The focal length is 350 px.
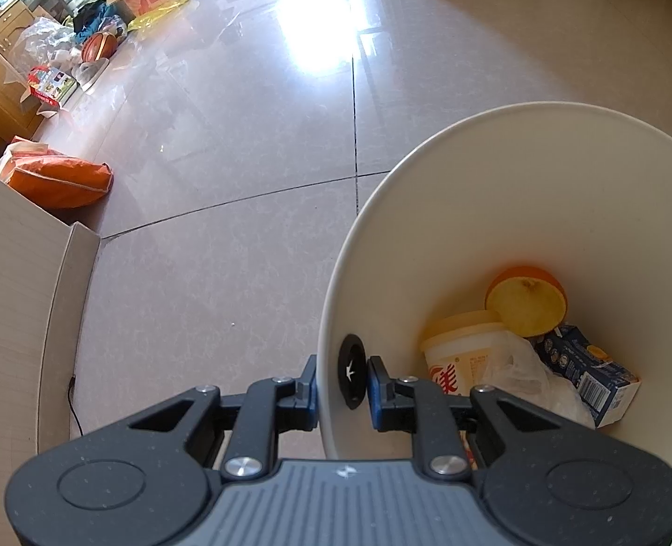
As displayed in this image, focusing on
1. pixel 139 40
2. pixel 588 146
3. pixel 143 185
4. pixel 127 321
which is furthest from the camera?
pixel 139 40

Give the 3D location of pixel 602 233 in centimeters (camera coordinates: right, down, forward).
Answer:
(16.8, -2.6, 17.1)

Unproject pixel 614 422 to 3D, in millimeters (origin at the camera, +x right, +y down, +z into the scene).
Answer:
(205, 109, 177)

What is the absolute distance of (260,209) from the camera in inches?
18.80

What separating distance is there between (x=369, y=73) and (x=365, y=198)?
0.919ft

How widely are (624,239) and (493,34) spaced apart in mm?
588

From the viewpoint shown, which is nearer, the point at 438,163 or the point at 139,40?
the point at 438,163

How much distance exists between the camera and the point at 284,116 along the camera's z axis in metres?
0.549

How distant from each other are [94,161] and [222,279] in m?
0.667

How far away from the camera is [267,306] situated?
41.3cm

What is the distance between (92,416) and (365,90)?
0.702 m

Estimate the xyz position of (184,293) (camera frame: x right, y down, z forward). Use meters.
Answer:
(-0.214, 0.028, 0.459)

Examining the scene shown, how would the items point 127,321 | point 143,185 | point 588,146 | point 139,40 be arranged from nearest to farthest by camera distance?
point 588,146, point 127,321, point 143,185, point 139,40

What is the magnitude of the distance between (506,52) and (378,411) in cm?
66.5

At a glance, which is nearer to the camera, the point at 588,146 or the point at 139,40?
the point at 588,146

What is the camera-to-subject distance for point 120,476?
5.1 centimetres

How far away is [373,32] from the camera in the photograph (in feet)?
1.970

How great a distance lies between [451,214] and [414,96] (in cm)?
40.0

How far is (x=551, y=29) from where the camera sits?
0.490 meters

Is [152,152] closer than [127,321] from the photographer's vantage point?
No

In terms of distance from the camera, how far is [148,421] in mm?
74

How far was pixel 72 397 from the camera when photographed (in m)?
0.455

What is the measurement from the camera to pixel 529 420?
73mm
